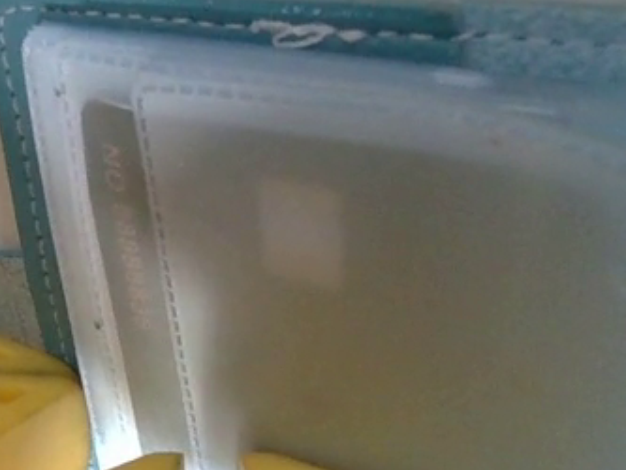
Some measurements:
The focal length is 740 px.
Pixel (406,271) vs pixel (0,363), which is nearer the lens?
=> Pixel (406,271) is closest.
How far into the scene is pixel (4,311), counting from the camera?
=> 11.1 centimeters from the camera.
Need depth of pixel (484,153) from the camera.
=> The camera is 6.5 centimeters from pixel (484,153).
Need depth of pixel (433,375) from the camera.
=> It's about 7.6 centimeters away.
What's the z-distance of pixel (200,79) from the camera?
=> 7.3 centimeters from the camera.
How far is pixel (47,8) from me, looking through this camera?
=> Its depth is about 8.1 centimeters.
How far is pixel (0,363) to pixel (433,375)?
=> That's roughly 6.2 centimeters.
